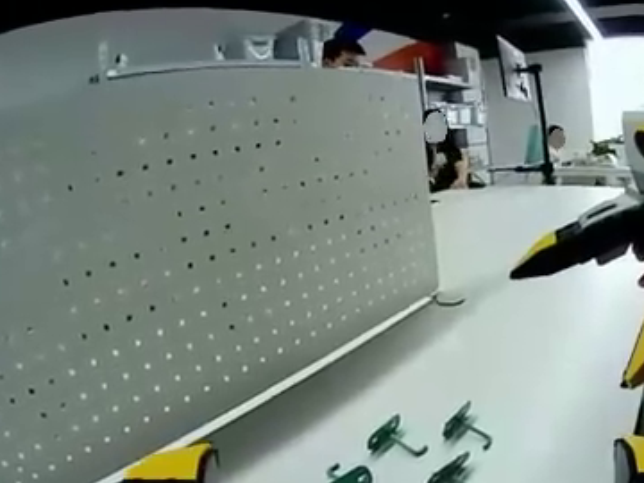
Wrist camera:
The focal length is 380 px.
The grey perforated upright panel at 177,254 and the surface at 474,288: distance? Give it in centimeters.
48.9
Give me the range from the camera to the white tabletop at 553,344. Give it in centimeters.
39.0
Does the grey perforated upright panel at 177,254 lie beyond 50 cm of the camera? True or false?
False.
